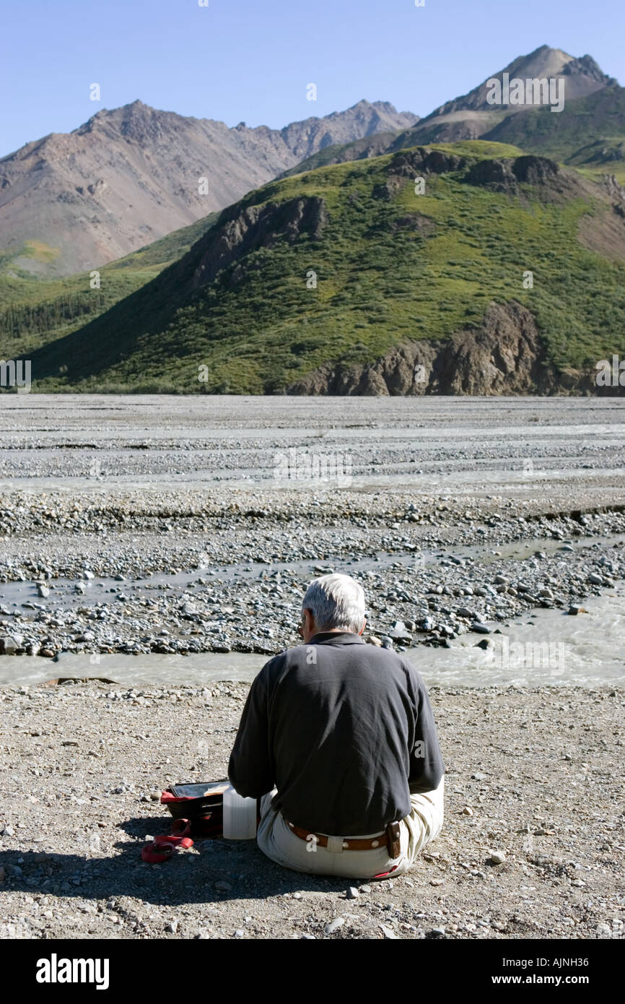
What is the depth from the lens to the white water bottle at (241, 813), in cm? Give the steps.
Opposite edges: (230, 786), (229, 840)
Real size across the view ≈ 28.9 cm
Size in the image = √((230 − 229)² + (840 − 786)²) = 54 px
Focal length ≈ 950 px
Depth = focal length × real size / size in the image = 950 × 28.9 / 54 = 508.4 cm
